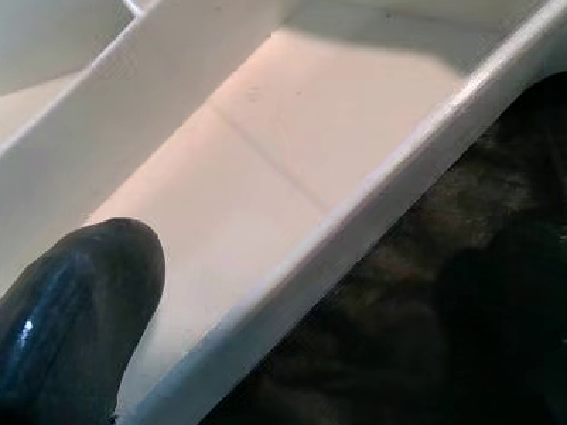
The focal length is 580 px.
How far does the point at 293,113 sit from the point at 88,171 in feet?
0.153

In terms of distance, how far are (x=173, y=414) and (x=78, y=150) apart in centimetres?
6.2

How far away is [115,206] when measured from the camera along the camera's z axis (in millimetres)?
128

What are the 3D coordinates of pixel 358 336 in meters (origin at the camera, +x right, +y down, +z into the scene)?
(0.014, 0.023, 0.107)

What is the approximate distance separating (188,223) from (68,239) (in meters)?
0.038

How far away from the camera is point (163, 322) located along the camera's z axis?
108 mm

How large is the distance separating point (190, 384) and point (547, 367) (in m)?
0.053

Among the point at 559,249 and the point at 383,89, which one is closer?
the point at 559,249

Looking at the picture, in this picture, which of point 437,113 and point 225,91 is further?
point 225,91

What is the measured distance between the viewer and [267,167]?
12.4 cm

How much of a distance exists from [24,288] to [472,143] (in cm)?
8.5

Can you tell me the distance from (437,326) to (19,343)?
0.235 feet

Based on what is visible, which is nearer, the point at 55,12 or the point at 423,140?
the point at 423,140

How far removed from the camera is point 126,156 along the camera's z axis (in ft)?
0.422

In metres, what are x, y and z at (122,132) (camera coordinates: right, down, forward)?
(-0.036, -0.018, 0.126)

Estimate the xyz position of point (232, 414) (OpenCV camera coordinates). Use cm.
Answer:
(-0.9, 3.5, 10.2)

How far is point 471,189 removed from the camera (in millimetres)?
115

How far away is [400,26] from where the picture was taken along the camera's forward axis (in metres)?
0.131

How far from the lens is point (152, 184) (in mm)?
128

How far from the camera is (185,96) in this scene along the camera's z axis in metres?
0.131

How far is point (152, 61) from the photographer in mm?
121
